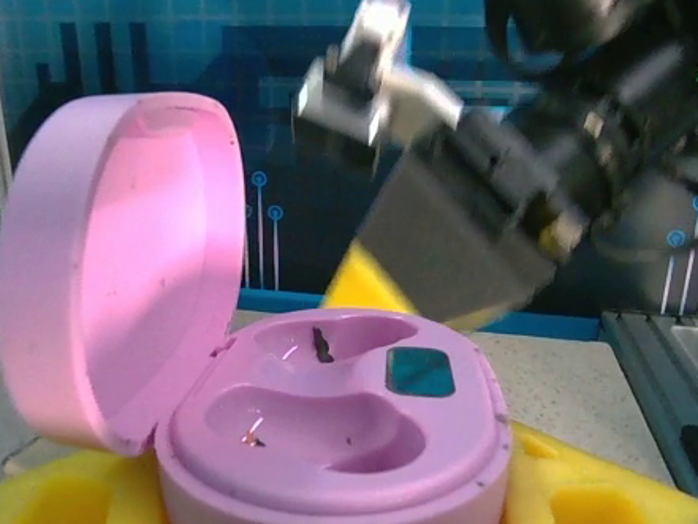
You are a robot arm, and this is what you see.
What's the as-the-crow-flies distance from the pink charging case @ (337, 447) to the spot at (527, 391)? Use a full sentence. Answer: Measured in 3D, the distance from the pink charging case @ (337, 447) to the spot at (527, 391) is 490 millimetres.
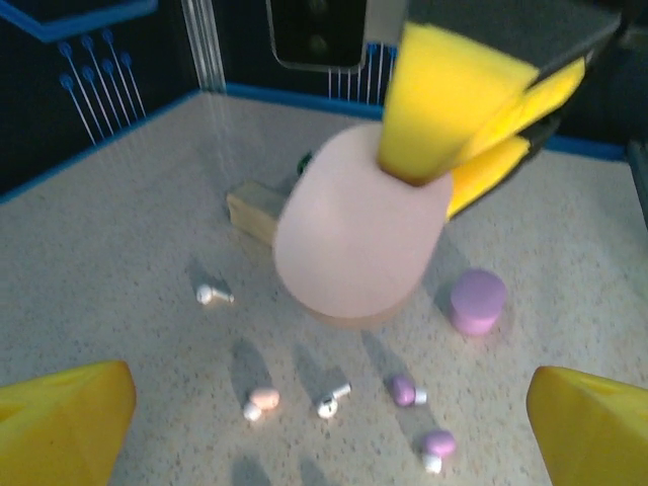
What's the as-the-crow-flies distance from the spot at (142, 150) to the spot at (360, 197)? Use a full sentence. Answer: Measured in 3D, the distance from the spot at (142, 150) to the spot at (360, 197) is 560 millimetres.
